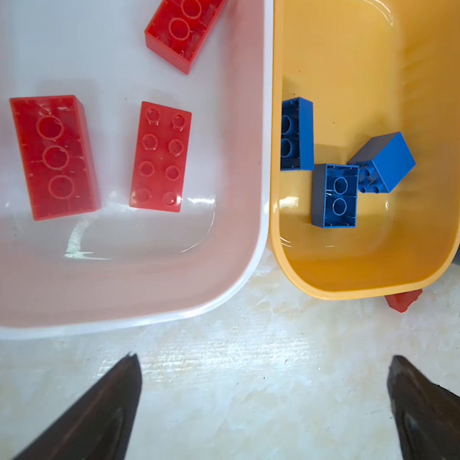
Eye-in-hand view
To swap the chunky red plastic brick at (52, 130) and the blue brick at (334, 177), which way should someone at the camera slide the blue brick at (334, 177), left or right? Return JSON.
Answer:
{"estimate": "left"}
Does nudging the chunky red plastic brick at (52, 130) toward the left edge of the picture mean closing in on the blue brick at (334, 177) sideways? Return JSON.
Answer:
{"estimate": "no"}
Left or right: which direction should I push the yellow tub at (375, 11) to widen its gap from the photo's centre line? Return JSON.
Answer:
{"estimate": "right"}
